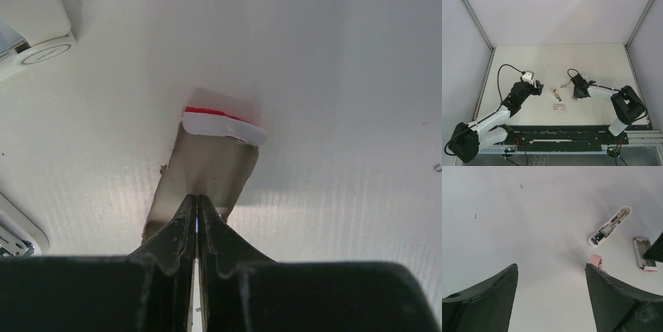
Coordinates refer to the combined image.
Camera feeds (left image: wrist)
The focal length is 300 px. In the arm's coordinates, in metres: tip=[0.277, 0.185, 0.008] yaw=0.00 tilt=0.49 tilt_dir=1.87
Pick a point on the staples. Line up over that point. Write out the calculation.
Staples: pixel (208, 163)
Spot straight below the gripper: (196, 197)
Offset right in the image ≈ 0.006 m
Offset up in the image ≈ 0.022 m
Image right, in the arm's axes = (cos(yaw), sin(yaw)) = (cos(0.00), sin(0.00)) = (1.000, 0.000)
Image up, in the arm's axes = (-sin(yaw), cos(yaw)) = (0.000, 1.000)
Move = offset right · image right + offset up · image up = 0.006 · (1.000, 0.000) + 0.022 · (0.000, 1.000) = (0.006, 0.022) m
New position = tip + move = (0.277, 0.185) + (0.006, 0.022) = (0.283, 0.207) m
Distance to move = √(0.006² + 0.022²) = 0.023 m
Lined up before the move (within 0.02 m)? 0.023 ≥ 0.02, so no
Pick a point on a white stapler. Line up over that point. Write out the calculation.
White stapler: pixel (1, 38)
Spot straight below the gripper: (196, 197)
Offset right in the image ≈ -0.081 m
Offset up in the image ≈ 0.075 m
Image right, in the arm's axes = (cos(yaw), sin(yaw)) = (cos(0.00), sin(0.00)) = (1.000, 0.000)
Image up, in the arm's axes = (-sin(yaw), cos(yaw)) = (0.000, 1.000)
Move = offset right · image right + offset up · image up = -0.081 · (1.000, 0.000) + 0.075 · (0.000, 1.000) = (-0.081, 0.075) m
New position = tip + move = (0.277, 0.185) + (-0.081, 0.075) = (0.196, 0.260) m
Distance to move = √((-0.081)² + 0.075²) = 0.110 m
Lined up before the move (within 0.02 m)? 0.110 ≥ 0.02, so no
